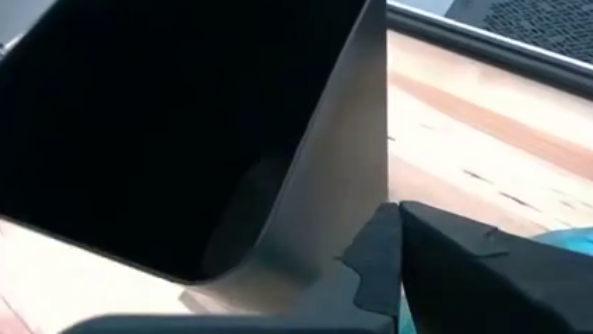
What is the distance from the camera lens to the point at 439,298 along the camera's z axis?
0.254ft

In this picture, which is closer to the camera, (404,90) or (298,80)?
(298,80)

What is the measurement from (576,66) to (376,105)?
0.272 meters

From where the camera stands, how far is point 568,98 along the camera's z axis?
401mm

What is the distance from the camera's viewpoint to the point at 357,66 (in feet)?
0.694

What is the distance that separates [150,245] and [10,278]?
0.677 ft

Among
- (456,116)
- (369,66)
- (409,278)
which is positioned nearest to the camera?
(409,278)

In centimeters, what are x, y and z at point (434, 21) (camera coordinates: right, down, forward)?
(15.5, -16.4, 48.4)

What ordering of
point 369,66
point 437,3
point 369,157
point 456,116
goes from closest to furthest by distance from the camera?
1. point 369,66
2. point 369,157
3. point 456,116
4. point 437,3

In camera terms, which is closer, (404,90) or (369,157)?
(369,157)

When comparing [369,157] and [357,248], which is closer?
[357,248]

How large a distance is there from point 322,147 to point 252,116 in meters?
0.235

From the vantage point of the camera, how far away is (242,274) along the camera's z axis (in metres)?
0.163

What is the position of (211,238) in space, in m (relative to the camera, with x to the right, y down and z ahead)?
(-0.076, 0.066, 0.438)

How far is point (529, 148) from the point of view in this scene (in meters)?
0.388

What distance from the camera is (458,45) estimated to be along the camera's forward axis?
464 mm

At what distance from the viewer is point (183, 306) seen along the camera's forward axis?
0.416m

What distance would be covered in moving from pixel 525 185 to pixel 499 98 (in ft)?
0.321

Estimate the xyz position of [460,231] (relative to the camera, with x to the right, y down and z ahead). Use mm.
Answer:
(29, 11, 77)

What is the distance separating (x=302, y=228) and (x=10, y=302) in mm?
407

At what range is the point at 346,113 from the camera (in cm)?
21.2

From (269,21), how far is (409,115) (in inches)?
7.65

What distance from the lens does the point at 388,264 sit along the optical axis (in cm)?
7.0
